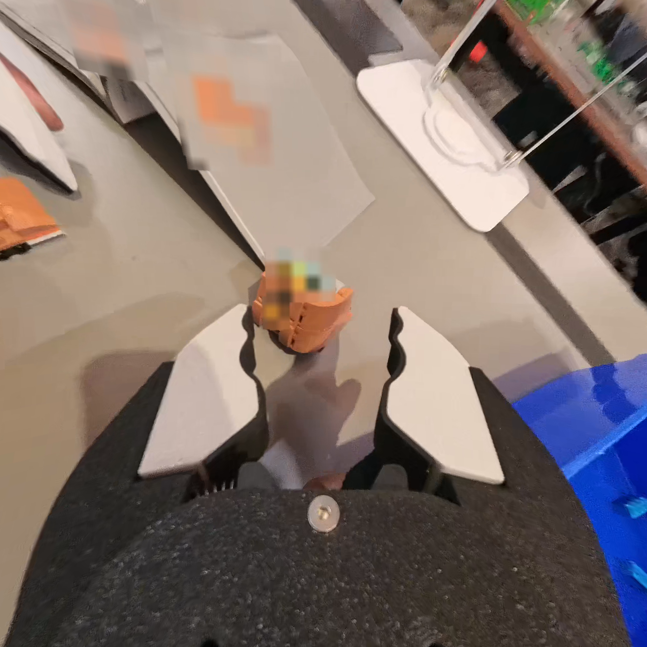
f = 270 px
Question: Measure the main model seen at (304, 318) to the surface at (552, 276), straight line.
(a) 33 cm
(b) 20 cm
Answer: (a)

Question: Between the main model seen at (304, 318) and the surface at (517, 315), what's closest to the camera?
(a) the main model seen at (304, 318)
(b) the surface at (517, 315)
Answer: (a)

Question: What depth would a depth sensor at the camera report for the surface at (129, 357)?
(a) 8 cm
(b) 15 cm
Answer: (b)

